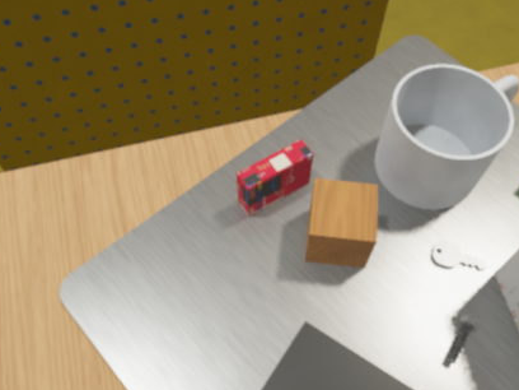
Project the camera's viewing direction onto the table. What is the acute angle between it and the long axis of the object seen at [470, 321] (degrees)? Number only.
34

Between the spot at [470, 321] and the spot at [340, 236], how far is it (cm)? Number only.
10.0

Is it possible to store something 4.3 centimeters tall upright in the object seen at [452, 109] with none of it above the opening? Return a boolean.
true

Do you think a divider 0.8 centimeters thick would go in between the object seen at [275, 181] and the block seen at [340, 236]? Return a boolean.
true

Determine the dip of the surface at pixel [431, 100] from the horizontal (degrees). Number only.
90

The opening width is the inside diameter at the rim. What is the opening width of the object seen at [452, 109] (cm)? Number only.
7.4

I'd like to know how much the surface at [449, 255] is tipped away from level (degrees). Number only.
0

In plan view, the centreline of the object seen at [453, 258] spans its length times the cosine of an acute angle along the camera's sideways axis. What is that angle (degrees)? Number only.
20

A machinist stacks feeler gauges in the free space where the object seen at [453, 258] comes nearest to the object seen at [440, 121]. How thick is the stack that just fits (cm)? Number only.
2.6

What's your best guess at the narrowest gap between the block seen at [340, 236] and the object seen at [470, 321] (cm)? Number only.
6.9

